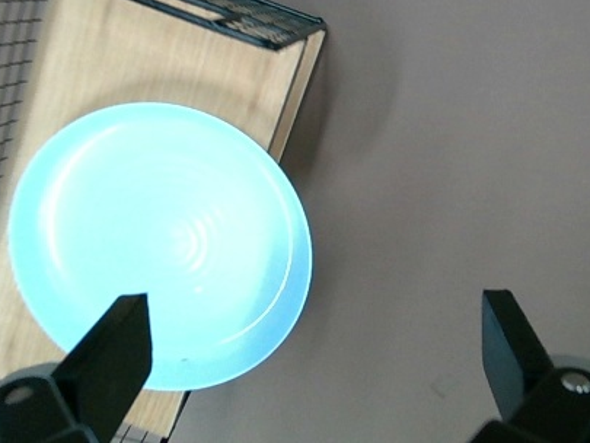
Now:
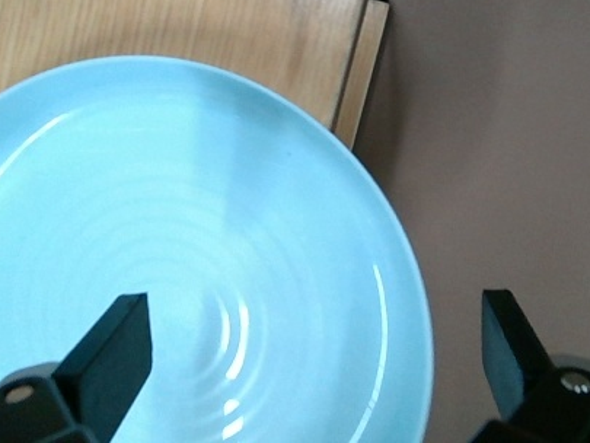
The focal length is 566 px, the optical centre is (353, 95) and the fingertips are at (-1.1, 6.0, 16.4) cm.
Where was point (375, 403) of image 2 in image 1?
[282, 287]
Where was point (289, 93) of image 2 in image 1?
[247, 125]
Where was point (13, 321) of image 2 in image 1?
[84, 234]
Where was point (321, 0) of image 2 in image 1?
[270, 74]
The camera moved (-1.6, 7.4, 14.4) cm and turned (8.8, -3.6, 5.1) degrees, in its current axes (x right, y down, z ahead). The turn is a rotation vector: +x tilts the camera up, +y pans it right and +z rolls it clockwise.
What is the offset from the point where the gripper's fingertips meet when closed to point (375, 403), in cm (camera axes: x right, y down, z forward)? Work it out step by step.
Match in image 1: (282, 287)
Lens distortion: small
Without the rotation = (282, 287) rotated by (-8.8, 3.6, -5.1) degrees = (337, 393)
Parallax in x = 337 - 375 = -38 px
Pixels from centre = 337 - 353 = -16 px
Depth = (focal length * move right - pixels from centre * move ahead) / parallax = (566 * (-1.6) - (-16) * 14.4) / (-38) = (-905.6 - (-230.4)) / (-38) = -675.2 / (-38) = 17.8 cm
Right of the camera = (x - centre x) * depth / focal length = (375 - 353) * 17.8 / 566 = 0.7 cm
Down from the camera = (y - centre y) * depth / focal length = (403 - 95) * 17.8 / 566 = 9.7 cm
From the fingertips = (right, down, depth) - fingertips = (0.7, 9.7, 17.8) - (-1.1, 6.0, 16.4) = (1.8, 3.7, 1.4) cm
Between the fingers? no
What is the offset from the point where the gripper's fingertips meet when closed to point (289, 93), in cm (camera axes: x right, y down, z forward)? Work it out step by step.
Match in image 1: (247, 125)
Lens distortion: small
Without the rotation = (247, 125) rotated by (-8.8, 3.6, -5.1) degrees = (289, 221)
Parallax in y = 221 - 93 = 128 px
Pixels from centre = 221 - 95 = 126 px
Depth = (focal length * move down - pixels from centre * move ahead) / parallax = (566 * 7.4 - 126 * 14.4) / 128 = (4188.4 - 1814.4) / 128 = 2374 / 128 = 18.5 cm
Right of the camera = (x - centre x) * depth / focal length = (289 - 353) * 18.5 / 566 = -2.1 cm
Down from the camera = (y - centre y) * depth / focal length = (93 - 95) * 18.5 / 566 = -0.1 cm
From the fingertips = (right, down, depth) - fingertips = (-2.1, -0.1, 18.5) - (-1.1, 6.0, 16.4) = (-1.0, -6.1, 2.1) cm
Between the fingers? no
